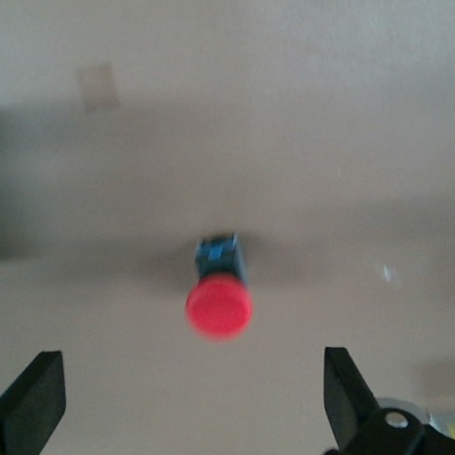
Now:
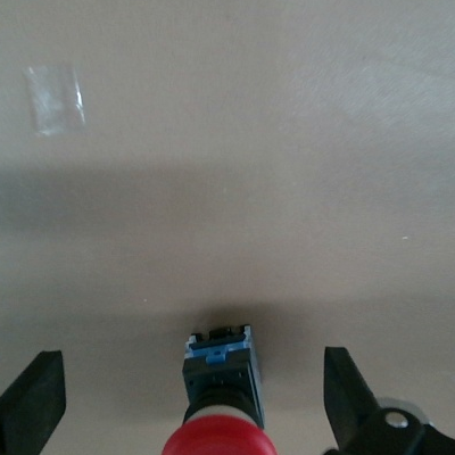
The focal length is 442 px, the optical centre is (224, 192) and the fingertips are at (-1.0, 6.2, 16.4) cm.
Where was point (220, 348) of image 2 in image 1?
[217, 249]
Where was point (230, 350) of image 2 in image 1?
[223, 251]
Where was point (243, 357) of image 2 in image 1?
[232, 254]
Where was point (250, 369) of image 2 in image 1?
[238, 259]
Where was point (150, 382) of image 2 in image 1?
[173, 275]
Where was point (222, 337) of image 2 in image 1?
[218, 240]
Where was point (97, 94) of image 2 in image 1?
[126, 84]
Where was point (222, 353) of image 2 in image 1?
[218, 253]
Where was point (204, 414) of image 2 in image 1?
[210, 281]
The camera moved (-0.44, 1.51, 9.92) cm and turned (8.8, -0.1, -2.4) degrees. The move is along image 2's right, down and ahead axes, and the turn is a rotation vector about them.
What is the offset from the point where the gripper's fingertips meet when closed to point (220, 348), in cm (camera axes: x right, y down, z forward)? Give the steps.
In image 1: (217, 249)
Lens distortion: small, but the parallax is too slight for a reliable depth
Depth ≈ 18.7 cm
Right of the camera = (x - centre x) × depth / focal length = (220 - 224) × 18.7 / 442 = -0.2 cm
Down from the camera = (y - centre y) × depth / focal length = (348 - 192) × 18.7 / 442 = 6.6 cm
Offset = (right, down, depth) - fingertips = (-0.2, 6.6, 18.7) - (-1.0, 6.2, 16.4) = (0.8, 0.4, 2.3) cm
If I closed now, would that point be between the fingertips? no
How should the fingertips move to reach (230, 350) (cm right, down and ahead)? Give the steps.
In image 1: (223, 251)
Lens distortion: small, but the parallax is too slight for a reliable depth
Depth ≈ 18.6 cm
Right of the camera = (x - centre x) × depth / focal length = (230 - 224) × 18.6 / 442 = 0.3 cm
Down from the camera = (y - centre y) × depth / focal length = (350 - 192) × 18.6 / 442 = 6.6 cm
Offset = (right, down, depth) - fingertips = (0.3, 6.6, 18.6) - (-1.0, 6.2, 16.4) = (1.3, 0.4, 2.2) cm
If I closed now, would that point be between the fingertips? no
